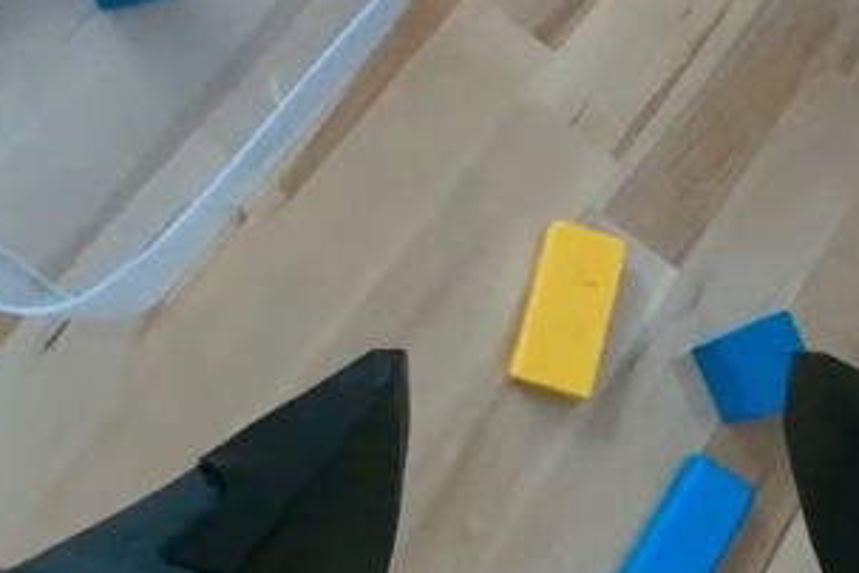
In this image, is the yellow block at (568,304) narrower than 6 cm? yes
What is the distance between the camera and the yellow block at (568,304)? 33.2 cm
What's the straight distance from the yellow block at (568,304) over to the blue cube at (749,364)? 6.7 cm
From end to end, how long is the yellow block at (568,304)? 6.2 cm
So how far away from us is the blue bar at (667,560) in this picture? 31.6 cm
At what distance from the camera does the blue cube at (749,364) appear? 32.5 cm
